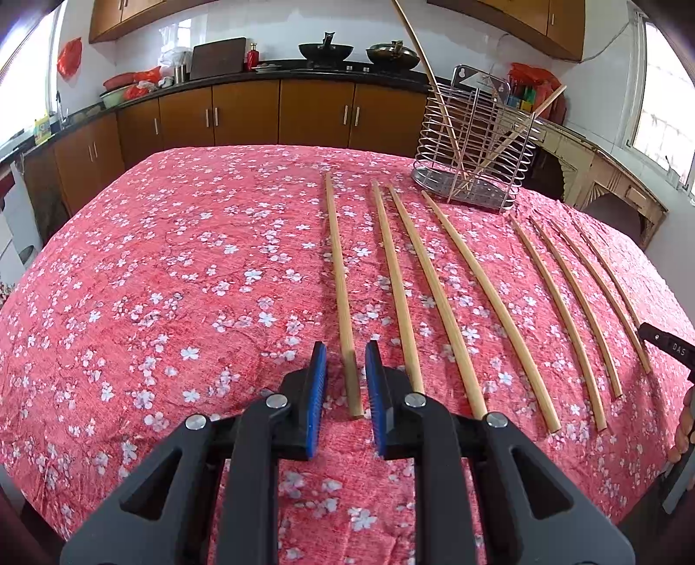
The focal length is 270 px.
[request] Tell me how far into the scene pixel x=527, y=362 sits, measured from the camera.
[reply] 131mm
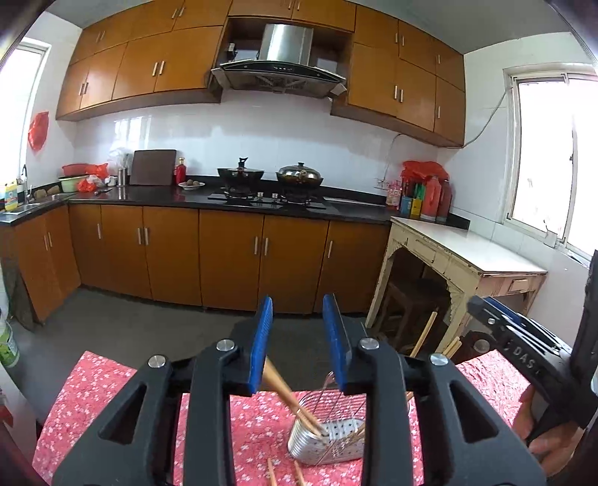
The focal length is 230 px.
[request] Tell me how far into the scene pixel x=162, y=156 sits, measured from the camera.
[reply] 1501mm
